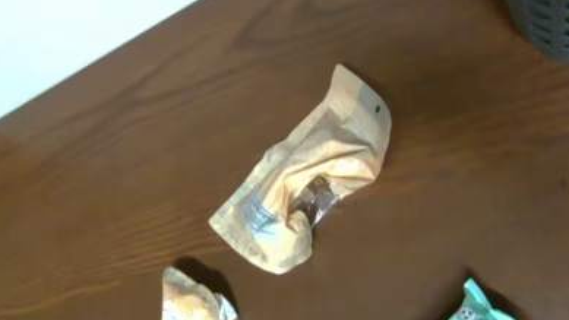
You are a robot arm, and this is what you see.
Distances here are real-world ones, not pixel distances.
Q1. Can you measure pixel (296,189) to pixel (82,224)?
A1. 34.1 centimeters

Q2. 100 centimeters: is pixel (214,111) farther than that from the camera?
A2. no

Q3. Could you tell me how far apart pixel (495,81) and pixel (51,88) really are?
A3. 64.2 centimeters

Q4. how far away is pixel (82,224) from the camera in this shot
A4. 63.0 centimeters

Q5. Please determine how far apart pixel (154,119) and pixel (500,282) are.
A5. 44.7 centimeters

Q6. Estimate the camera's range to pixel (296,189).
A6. 46.2 centimeters

